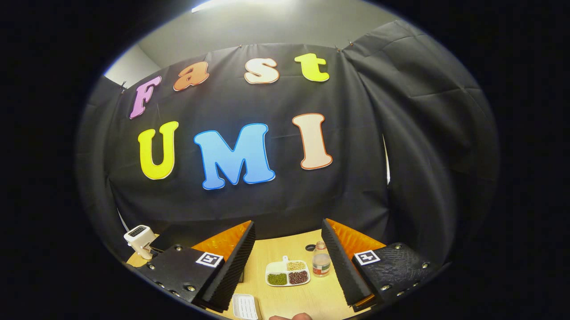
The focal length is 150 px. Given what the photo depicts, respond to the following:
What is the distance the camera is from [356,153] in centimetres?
62.7

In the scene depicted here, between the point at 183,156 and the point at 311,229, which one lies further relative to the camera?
the point at 311,229

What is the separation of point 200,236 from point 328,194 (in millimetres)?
709

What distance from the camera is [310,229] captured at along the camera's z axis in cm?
64.7

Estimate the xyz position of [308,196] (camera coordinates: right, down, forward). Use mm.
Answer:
(107, 179, 638)

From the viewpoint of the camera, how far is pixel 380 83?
0.48 metres

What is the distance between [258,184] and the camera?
0.60m

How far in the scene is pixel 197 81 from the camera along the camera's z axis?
0.51 meters

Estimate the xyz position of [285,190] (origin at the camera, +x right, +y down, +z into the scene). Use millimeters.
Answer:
(1, 142, 623)

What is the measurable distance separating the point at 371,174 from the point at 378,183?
6.8 centimetres

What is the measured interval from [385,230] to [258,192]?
72.5cm

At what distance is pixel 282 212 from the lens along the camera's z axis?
2.043 ft

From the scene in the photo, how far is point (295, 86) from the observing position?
60.6 cm

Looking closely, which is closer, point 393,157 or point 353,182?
point 393,157

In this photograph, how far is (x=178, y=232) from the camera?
0.52 metres

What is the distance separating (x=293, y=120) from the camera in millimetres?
612

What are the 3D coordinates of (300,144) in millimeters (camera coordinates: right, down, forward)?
(68, -94, 624)

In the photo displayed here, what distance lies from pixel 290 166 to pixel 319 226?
0.39m

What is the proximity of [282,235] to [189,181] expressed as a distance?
540 millimetres

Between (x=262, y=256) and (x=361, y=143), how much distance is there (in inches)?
29.65
